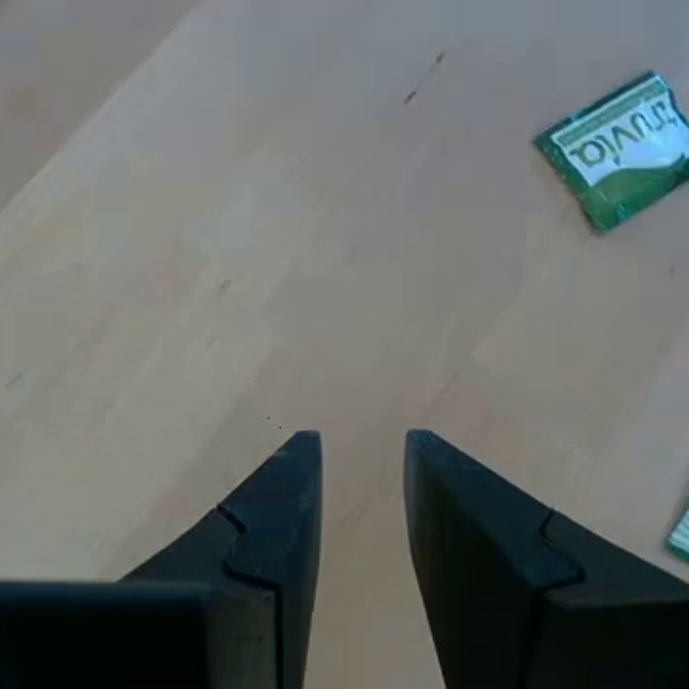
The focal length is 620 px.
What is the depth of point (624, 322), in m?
0.197
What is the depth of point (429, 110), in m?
0.203
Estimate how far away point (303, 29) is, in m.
0.204
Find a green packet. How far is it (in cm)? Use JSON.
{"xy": [622, 150], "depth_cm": 20.3}
